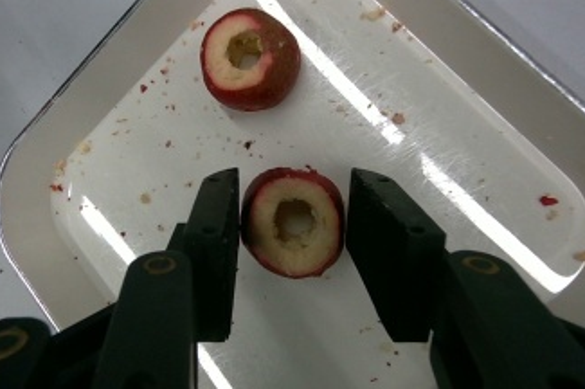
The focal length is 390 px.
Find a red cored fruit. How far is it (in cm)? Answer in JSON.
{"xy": [249, 51], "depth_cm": 11.4}
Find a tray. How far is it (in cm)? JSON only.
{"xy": [423, 105], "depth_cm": 11.3}
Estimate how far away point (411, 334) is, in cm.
7.4
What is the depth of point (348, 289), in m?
0.12
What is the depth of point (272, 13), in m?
0.13
